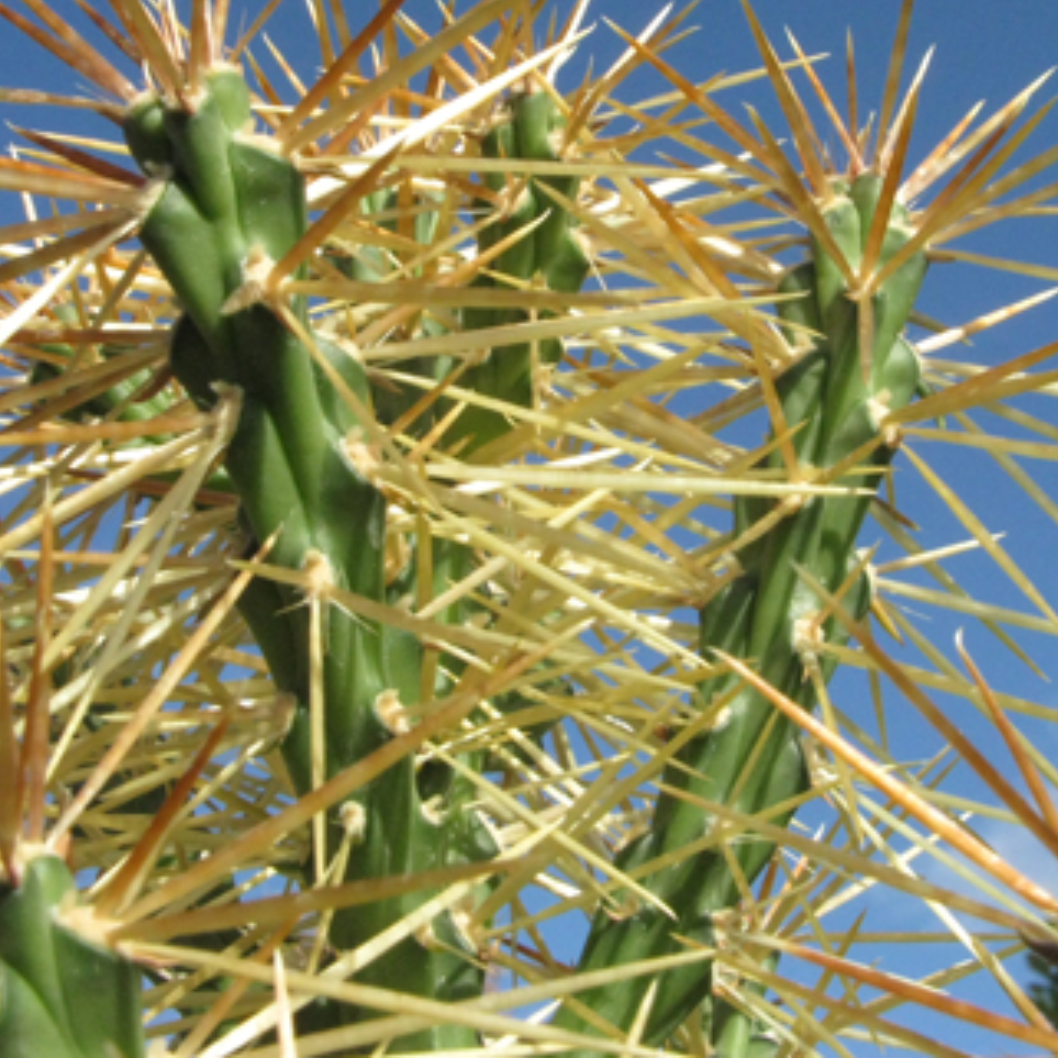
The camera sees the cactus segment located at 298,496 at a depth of 0.30 m.
